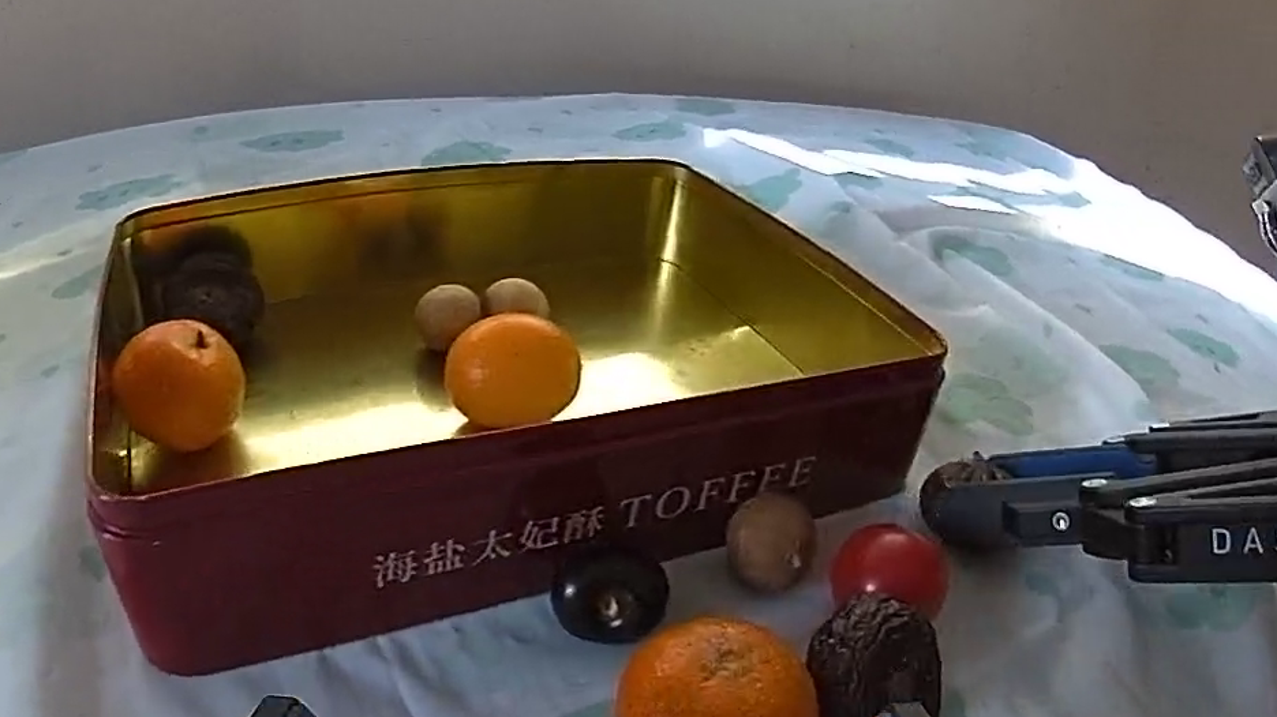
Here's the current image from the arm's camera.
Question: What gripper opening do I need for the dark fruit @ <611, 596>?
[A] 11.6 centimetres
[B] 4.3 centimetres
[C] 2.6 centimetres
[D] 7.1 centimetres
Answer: C

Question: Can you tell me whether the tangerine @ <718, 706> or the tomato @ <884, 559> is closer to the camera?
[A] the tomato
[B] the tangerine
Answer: B

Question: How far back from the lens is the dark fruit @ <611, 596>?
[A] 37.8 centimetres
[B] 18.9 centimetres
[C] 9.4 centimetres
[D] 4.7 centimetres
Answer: B

